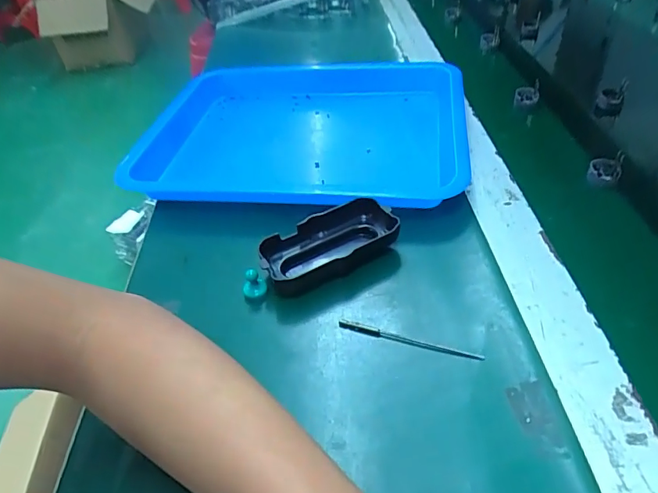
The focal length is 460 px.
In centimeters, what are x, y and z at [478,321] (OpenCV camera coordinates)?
(10.3, 5.2, 31.9)

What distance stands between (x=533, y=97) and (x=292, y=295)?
39.9 centimetres

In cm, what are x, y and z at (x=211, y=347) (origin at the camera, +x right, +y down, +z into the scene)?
(-6.5, 5.6, 25.8)

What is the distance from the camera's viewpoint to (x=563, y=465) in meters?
0.24

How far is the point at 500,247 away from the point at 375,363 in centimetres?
14.5

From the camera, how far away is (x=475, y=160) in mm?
465

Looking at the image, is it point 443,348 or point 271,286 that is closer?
point 443,348

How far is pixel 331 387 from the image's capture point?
0.30m

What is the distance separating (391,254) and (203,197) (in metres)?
0.18

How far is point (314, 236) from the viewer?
390mm

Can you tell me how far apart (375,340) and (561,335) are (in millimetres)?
124

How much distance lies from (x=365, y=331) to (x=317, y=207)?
0.484ft

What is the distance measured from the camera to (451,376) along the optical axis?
11.50 inches

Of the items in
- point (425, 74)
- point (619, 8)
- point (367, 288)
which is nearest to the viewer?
point (367, 288)

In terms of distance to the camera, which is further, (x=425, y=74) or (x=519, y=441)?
(x=425, y=74)

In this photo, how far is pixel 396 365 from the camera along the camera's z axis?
0.30 meters

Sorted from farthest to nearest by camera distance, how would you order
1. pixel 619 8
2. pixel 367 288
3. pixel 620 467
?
pixel 619 8
pixel 367 288
pixel 620 467

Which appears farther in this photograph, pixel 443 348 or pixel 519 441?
pixel 443 348

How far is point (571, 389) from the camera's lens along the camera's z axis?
0.28m

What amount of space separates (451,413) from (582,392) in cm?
8.1

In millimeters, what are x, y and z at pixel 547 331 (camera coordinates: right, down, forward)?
(146, 57, 312)

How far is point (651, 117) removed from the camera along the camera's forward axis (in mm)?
1139

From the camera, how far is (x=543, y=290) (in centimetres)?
33.6
